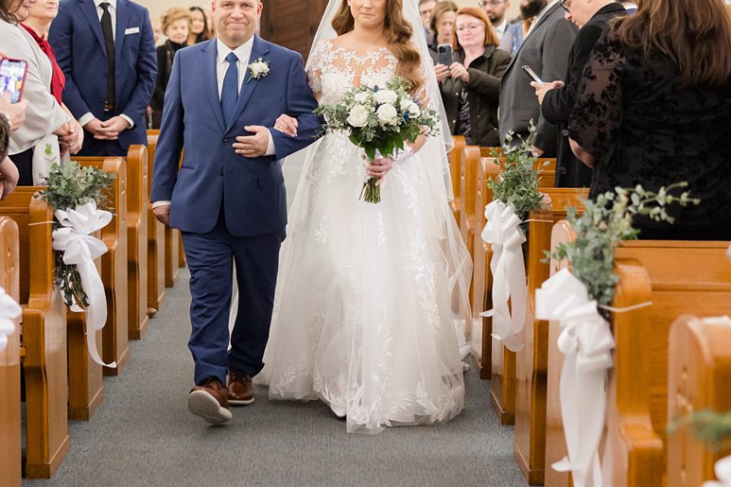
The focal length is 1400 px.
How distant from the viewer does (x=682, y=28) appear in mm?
4330

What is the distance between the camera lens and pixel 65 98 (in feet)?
25.4

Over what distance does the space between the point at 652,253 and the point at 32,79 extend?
2.99 meters

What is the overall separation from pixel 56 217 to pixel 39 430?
32.5 inches

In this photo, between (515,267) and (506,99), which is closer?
(515,267)

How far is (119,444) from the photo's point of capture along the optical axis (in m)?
5.79

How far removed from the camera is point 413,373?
6.21 metres

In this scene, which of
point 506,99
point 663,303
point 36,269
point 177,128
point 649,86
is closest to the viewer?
point 663,303

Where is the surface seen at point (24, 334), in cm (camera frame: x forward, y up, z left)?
(519, -34, 128)

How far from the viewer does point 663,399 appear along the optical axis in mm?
3752

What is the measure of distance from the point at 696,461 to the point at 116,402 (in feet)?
13.1

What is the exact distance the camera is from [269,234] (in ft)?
20.2

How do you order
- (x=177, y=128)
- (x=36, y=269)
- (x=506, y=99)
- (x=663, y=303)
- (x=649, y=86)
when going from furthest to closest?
1. (x=506, y=99)
2. (x=177, y=128)
3. (x=36, y=269)
4. (x=649, y=86)
5. (x=663, y=303)

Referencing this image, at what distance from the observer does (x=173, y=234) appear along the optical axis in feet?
32.9

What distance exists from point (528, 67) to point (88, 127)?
2.47 meters

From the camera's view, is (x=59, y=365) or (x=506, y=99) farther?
(x=506, y=99)

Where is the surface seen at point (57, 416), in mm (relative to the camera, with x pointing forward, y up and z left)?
(5486, -687, 1217)

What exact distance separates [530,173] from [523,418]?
963 millimetres

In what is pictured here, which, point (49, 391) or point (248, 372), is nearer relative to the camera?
point (49, 391)

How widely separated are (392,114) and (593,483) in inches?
91.6

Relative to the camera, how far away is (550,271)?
5.26m

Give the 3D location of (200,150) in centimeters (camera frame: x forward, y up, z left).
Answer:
(607, 40, 72)

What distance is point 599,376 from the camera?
3.91 metres
